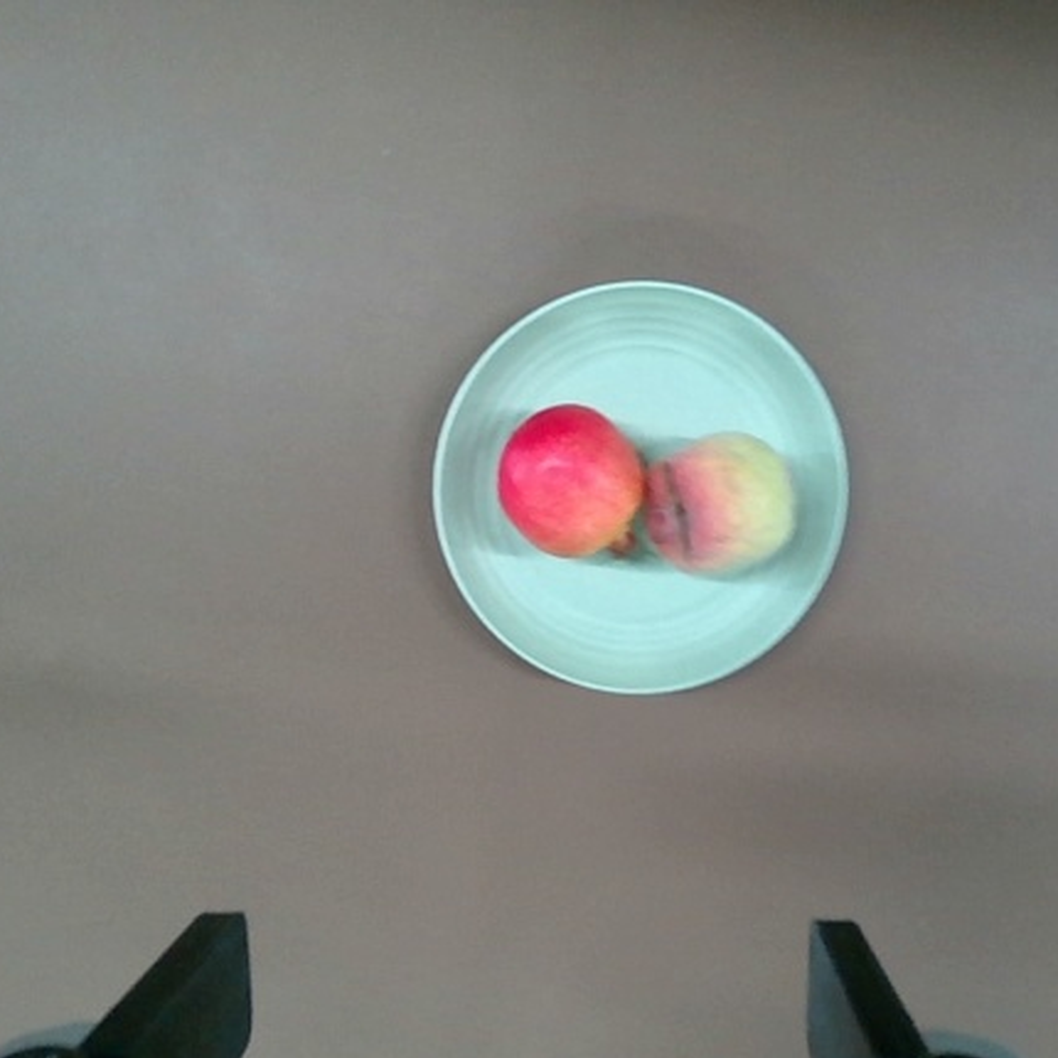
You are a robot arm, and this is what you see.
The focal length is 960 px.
Which is the smaller physical object here, the green plate near 670,357 or the fruit near 572,473? -> fruit
As the camera sees it, how much left or right, up or down, and forward or back does the green plate near 670,357 need to travel to get to the fruit near 572,473? Give it in millimetres. No need to be exact. Count left and up and forward as positive. -> 53, -72, -54
